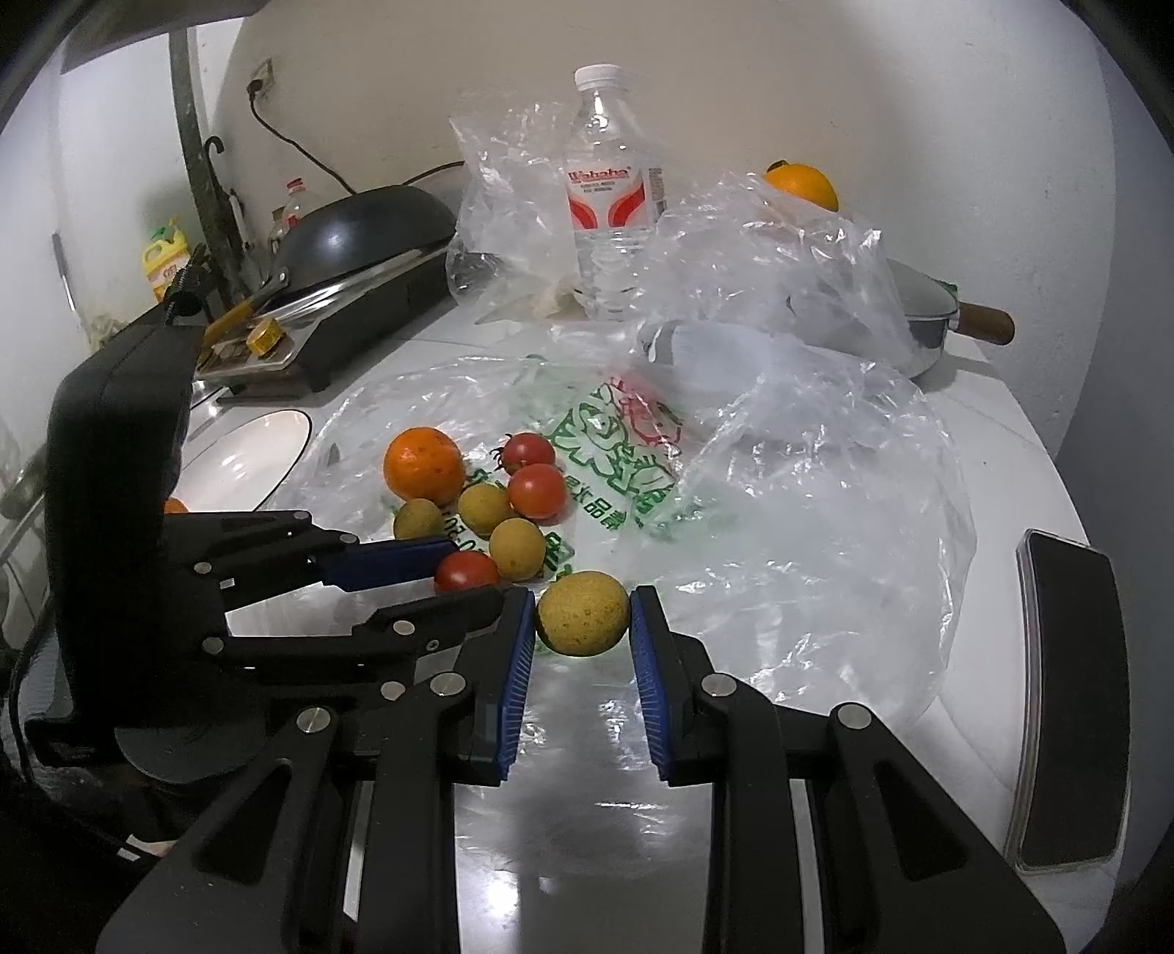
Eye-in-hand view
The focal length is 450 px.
From the viewpoint of this photo, the round yellow-brown fruit at <580, 607> is eleven centimetres away.
Of the small red tomato at <536, 492> and the white plate at <242, 468>, the camera is farther from the white plate.
